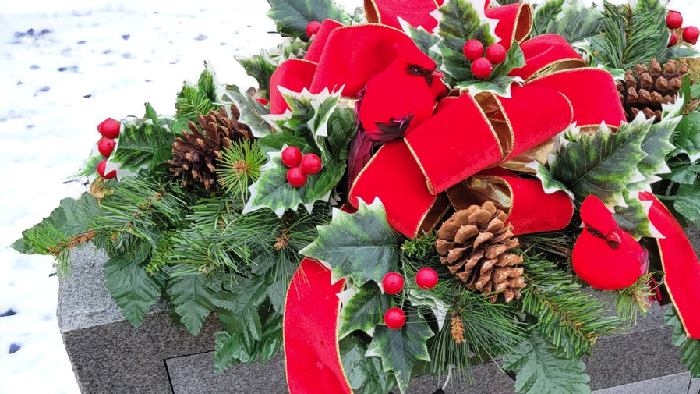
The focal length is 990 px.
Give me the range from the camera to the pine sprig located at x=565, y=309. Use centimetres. 94.9
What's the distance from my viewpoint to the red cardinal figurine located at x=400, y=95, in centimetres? 93.5
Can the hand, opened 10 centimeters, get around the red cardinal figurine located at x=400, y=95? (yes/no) Yes.
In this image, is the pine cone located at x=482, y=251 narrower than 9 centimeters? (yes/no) Yes.
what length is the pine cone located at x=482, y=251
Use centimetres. 9.7
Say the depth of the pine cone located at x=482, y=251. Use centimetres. 92.0
